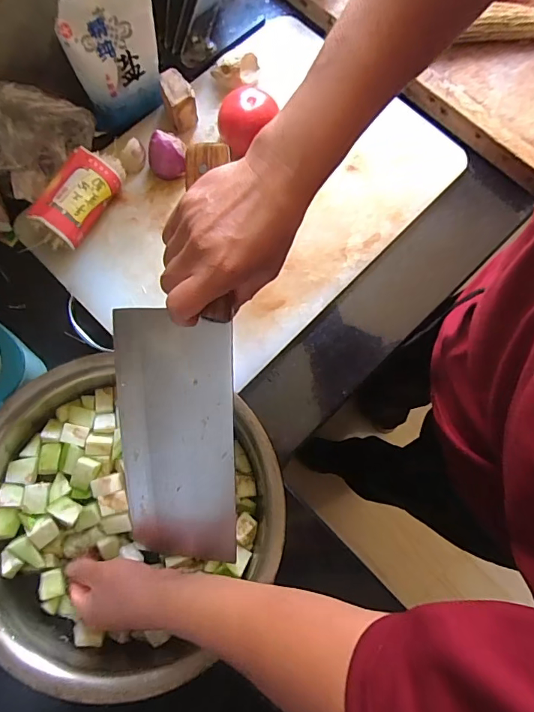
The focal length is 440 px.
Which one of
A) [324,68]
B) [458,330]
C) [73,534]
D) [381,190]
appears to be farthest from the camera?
[381,190]

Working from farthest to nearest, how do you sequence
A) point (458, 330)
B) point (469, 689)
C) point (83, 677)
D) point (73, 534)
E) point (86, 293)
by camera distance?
point (86, 293)
point (458, 330)
point (73, 534)
point (83, 677)
point (469, 689)

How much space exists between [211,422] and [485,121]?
543 millimetres

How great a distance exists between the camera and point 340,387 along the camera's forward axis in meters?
0.53

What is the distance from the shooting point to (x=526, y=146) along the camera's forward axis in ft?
1.93

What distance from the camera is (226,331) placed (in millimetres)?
348

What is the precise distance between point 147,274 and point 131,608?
358 mm

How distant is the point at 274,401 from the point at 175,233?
0.26 m

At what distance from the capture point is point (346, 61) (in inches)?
10.69

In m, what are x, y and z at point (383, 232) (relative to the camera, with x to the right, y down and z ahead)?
(0.144, -0.154, 0.569)

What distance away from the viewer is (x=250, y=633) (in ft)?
0.91

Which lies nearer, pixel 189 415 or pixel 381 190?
pixel 189 415

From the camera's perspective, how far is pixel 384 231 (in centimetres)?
56.9

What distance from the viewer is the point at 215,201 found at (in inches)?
11.59

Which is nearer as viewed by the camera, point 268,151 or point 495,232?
point 268,151

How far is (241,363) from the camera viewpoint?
1.628 ft

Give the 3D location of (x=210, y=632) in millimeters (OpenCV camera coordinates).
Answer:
(-40, 192, 294)

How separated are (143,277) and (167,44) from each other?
0.36 meters

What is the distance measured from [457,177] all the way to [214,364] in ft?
1.48

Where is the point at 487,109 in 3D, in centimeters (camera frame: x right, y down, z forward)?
(28.6, -32.0, 60.9)

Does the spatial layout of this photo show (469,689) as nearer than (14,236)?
Yes

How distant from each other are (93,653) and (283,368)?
33.7 cm

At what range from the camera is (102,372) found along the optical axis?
41.0 centimetres
